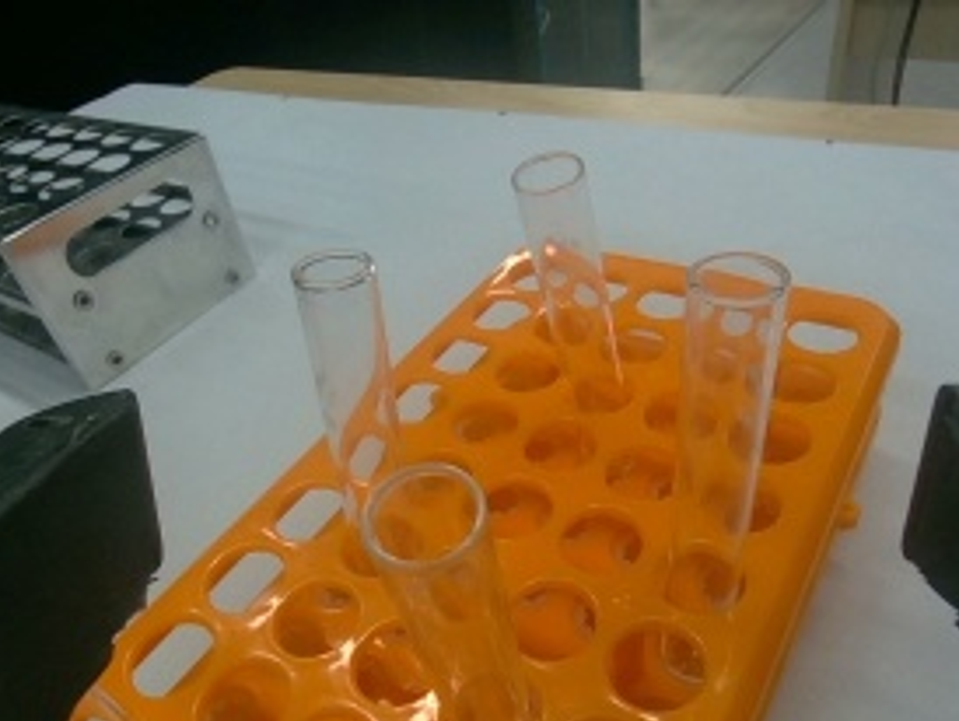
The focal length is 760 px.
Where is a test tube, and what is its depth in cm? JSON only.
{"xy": [551, 183], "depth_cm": 15.9}
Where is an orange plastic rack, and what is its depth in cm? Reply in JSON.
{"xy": [271, 701], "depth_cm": 15.5}
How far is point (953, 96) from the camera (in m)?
1.525
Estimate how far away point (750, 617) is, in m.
0.147
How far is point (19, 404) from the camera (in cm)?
33.0
